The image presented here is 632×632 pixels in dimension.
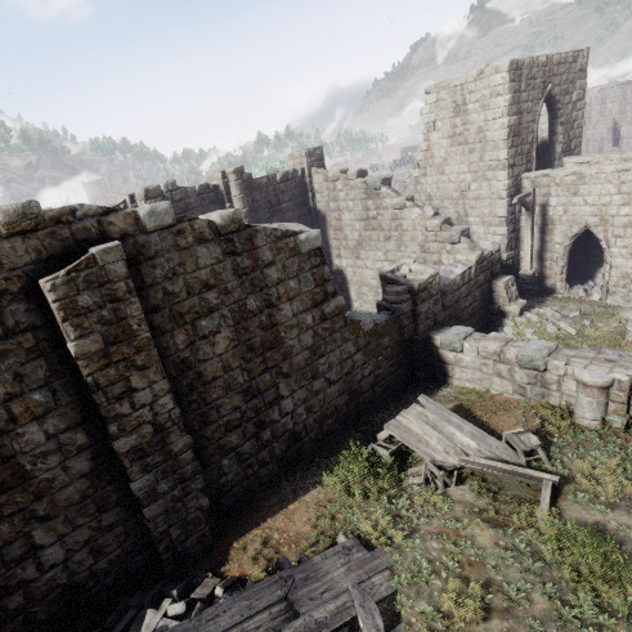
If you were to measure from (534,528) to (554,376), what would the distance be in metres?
4.45

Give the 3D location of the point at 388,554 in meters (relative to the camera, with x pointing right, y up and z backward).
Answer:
(1.37, -4.61, -7.85)

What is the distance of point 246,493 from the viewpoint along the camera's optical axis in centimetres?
986

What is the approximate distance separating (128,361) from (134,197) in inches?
427

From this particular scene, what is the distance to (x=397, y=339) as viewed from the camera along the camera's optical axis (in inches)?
515

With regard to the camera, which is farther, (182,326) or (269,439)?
(269,439)

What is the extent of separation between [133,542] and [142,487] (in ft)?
5.07

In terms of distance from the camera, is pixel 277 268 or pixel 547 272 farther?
pixel 547 272

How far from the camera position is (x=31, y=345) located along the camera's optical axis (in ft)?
20.6

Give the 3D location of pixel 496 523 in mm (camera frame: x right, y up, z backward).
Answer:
(3490, -4074, -8166)

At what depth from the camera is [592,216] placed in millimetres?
18211

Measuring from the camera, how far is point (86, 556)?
7.38 meters

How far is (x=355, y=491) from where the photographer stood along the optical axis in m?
9.50

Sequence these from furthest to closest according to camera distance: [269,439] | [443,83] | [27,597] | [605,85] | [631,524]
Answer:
[605,85]
[443,83]
[269,439]
[631,524]
[27,597]

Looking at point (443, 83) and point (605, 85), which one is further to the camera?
point (605, 85)

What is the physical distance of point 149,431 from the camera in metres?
7.43

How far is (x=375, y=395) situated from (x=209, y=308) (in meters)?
6.58

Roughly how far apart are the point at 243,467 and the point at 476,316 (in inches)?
434

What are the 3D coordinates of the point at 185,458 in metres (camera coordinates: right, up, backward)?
(-2.68, -2.93, -8.09)

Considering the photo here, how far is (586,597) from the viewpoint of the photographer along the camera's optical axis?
6.51 metres

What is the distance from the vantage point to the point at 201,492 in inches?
336

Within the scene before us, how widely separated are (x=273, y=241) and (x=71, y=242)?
417 cm

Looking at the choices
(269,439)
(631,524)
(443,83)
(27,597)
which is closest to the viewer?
(27,597)
